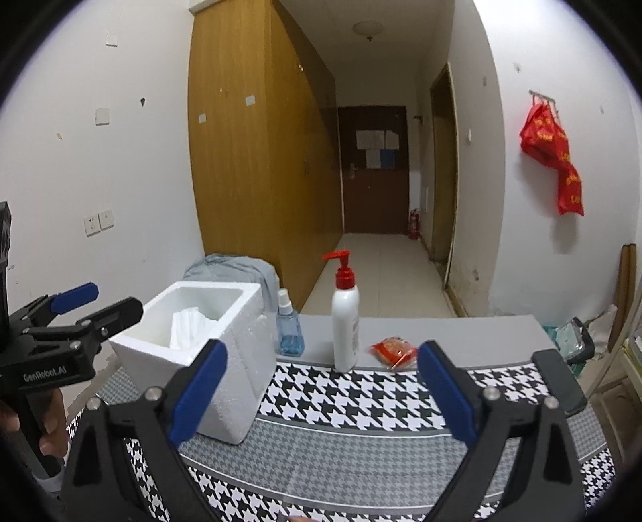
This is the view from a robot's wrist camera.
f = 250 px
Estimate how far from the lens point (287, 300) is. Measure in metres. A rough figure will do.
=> 0.40
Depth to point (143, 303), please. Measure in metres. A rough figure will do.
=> 1.07
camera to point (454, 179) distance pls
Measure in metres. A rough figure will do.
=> 2.23
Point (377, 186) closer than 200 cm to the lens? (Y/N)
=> N
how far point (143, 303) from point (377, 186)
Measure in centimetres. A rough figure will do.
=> 338
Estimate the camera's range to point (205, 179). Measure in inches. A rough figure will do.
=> 54
